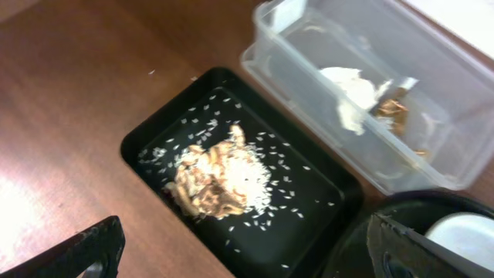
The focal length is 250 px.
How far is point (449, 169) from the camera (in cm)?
31.3
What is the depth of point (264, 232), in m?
0.32
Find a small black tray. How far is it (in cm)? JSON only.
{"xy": [297, 240], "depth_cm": 32.6}
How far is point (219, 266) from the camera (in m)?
0.30
